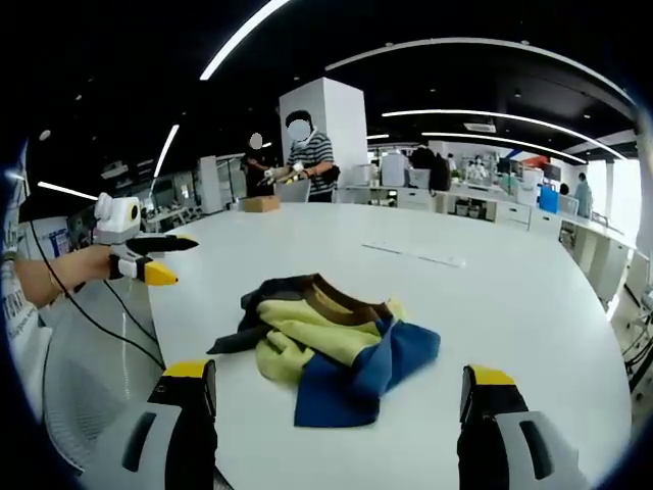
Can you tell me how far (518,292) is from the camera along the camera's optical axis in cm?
32.5

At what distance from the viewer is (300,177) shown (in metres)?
1.58

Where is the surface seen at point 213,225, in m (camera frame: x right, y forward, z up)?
(-0.772, 1.203, 0.242)

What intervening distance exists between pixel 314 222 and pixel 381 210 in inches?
14.08

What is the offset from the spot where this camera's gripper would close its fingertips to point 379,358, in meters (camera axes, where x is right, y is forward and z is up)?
(0.034, 0.076, -0.043)

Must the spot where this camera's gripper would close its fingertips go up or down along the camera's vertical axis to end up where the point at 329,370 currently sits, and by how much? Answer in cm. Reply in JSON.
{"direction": "down", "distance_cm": 5.9}

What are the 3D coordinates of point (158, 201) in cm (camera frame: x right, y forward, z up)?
(-448.9, 395.9, 156.6)

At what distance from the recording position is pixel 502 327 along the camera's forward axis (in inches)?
9.97

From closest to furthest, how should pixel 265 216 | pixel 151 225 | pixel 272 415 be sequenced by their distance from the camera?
pixel 272 415, pixel 265 216, pixel 151 225

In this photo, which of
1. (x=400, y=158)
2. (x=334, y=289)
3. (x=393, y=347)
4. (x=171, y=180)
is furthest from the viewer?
(x=171, y=180)

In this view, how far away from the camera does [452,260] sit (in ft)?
1.61

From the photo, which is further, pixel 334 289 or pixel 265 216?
pixel 265 216

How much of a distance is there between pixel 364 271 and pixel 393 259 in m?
0.09

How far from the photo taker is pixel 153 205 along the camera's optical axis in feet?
12.71

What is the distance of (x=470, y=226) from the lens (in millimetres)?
775

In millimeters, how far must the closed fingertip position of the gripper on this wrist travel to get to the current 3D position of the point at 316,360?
111

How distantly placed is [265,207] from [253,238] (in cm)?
63.4

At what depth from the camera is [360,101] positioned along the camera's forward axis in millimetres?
3000

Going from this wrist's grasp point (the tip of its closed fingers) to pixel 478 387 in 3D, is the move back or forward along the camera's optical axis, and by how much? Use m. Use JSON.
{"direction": "back", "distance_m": 0.061}

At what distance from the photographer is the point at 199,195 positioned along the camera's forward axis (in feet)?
15.82

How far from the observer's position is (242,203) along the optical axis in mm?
1510

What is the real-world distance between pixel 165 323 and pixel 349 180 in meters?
2.93

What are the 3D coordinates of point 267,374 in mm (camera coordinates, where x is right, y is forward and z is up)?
(-83, 233, -137)

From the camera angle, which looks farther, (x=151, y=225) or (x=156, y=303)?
(x=151, y=225)

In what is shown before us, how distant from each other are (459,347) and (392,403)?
127 millimetres

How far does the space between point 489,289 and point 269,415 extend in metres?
0.43

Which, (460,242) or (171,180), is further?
(171,180)
